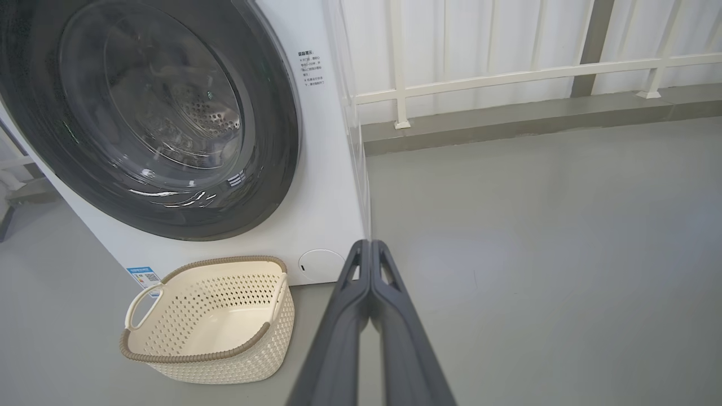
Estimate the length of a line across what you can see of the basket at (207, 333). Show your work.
True size ≈ 23.4 cm
Edge pixels: (207, 260), (207, 383)
Apparent size = 383 - 260 = 123 px
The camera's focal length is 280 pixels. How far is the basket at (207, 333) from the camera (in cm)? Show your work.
Depth = focal length · true size / apparent size = 280 · 23.4 / 123 = 53.3 cm
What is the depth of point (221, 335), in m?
0.583
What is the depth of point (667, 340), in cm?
40.9
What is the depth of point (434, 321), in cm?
51.4
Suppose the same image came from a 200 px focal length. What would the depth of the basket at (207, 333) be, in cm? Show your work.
Depth = focal length · true size / apparent size = 200 · 23.4 / 123 = 38.0 cm
